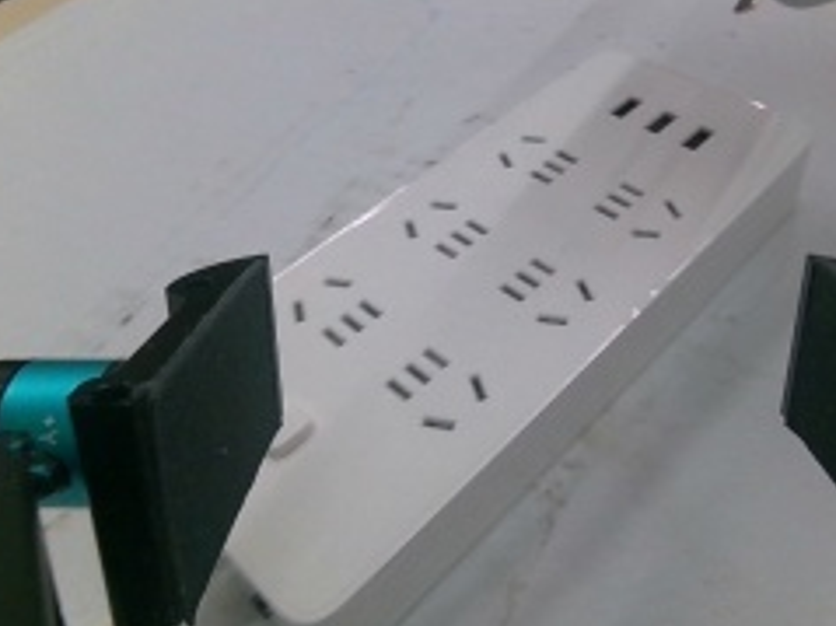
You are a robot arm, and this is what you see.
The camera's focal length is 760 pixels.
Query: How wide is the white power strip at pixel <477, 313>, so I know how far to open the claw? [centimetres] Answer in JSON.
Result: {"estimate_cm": 8.9}
